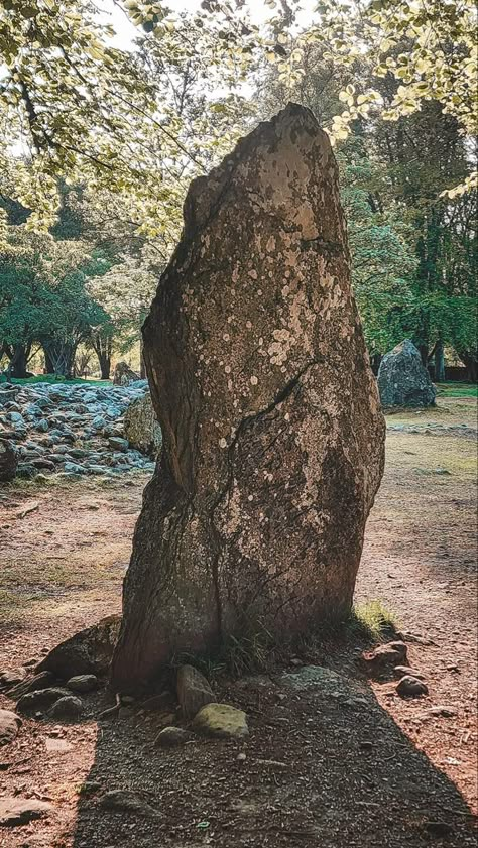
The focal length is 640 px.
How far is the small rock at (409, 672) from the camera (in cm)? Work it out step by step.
Edge pixels: (393, 673), (424, 677)
Actual size ≈ 16.8 cm
Size in pixels = √((424 - 393)² + (677 - 673)²) = 31 px
Depth = focal length · actual size / size in pixels = 640 · 16.8 / 31 = 346.8 cm
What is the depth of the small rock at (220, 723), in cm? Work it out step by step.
Edge pixels: (193, 721), (248, 728)
Actual size ≈ 24.4 cm
Size in pixels = √((248 - 193)² + (728 - 721)²) = 55 px
Depth = focal length · actual size / size in pixels = 640 · 24.4 / 55 = 283.9 cm
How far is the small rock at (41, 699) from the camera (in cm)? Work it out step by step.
Edge pixels: (16, 707), (68, 693)
Actual size ≈ 26.4 cm
Size in pixels = √((68 - 16)² + (707 - 693)²) = 54 px
Depth = focal length · actual size / size in pixels = 640 · 26.4 / 54 = 312.9 cm
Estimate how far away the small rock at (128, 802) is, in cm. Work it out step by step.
Edge pixels: (98, 802), (159, 813)
Actual size ≈ 22.6 cm
Size in pixels = √((159 - 98)² + (813 - 802)²) = 62 px
Depth = focal length · actual size / size in pixels = 640 · 22.6 / 62 = 233.3 cm
